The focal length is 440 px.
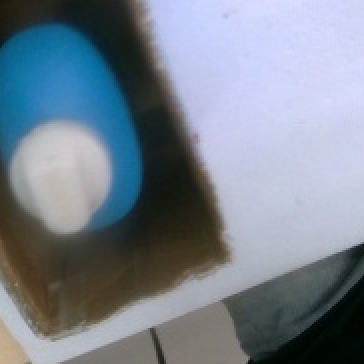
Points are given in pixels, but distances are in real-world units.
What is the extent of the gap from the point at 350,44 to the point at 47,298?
275mm

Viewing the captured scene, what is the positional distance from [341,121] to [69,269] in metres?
0.238

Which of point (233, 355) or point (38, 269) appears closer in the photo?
point (38, 269)

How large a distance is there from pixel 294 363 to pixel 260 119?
1.021ft

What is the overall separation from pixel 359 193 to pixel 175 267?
0.229 meters

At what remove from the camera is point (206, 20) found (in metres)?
0.310

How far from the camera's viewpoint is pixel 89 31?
0.982ft

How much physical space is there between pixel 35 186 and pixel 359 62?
0.936 feet

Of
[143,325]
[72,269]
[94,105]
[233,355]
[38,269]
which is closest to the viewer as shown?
[94,105]

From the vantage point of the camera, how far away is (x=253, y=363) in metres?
0.582

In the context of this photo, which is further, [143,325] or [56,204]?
[143,325]

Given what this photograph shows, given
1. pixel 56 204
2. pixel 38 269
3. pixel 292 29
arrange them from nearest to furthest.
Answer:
pixel 56 204, pixel 38 269, pixel 292 29

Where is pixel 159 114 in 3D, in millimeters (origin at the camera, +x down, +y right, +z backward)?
(-50, -18, -326)

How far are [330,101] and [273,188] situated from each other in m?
0.081

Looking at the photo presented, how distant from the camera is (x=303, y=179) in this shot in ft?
1.195

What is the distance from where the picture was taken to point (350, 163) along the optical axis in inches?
14.35

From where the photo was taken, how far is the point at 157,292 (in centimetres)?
19.8

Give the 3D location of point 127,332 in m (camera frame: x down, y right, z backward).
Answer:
(0.137, -0.051, -0.397)

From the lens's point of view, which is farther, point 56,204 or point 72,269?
point 72,269

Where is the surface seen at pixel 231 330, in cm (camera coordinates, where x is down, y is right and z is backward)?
(39.8, 12.6, -120.9)

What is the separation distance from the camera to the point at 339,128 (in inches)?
13.89

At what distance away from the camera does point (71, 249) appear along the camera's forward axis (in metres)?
0.240

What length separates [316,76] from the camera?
0.336 meters
